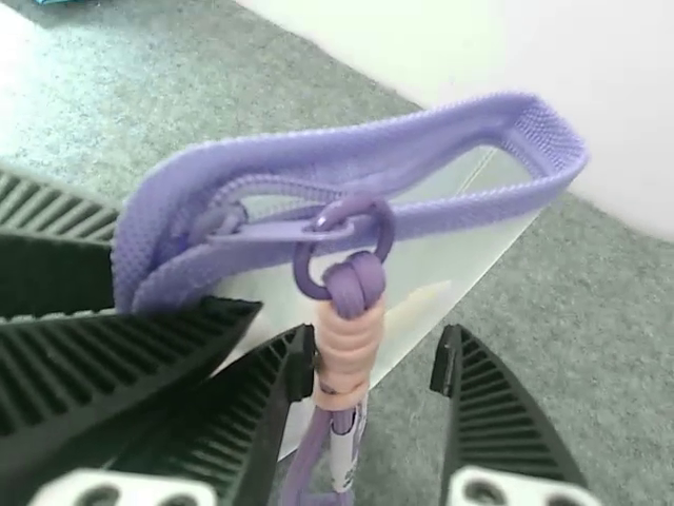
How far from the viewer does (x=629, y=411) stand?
329 millimetres

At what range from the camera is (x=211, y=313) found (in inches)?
4.34

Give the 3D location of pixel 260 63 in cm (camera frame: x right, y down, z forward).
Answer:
(-8.6, -18.7, 46.9)

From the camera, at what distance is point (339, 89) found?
1.547 ft

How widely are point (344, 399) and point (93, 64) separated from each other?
0.423 m

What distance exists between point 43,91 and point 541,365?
44.6cm

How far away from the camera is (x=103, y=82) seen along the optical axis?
41.2 centimetres

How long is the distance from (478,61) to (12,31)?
42.4 cm

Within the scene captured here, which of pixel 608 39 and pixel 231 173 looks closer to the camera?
pixel 231 173

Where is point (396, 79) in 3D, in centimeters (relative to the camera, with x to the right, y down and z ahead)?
(4.9, -17.6, 48.2)

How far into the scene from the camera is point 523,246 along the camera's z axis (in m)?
0.399

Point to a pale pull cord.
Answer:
[347,327]

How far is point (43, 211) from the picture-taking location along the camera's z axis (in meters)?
0.097

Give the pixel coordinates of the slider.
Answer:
[338, 221]

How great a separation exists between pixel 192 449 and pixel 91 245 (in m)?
0.044

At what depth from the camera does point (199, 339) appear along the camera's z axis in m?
0.101

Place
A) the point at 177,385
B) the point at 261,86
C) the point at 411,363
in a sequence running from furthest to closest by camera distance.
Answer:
1. the point at 261,86
2. the point at 411,363
3. the point at 177,385

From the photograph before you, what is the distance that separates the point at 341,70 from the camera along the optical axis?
0.490 metres

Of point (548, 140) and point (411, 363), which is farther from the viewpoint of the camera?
point (411, 363)
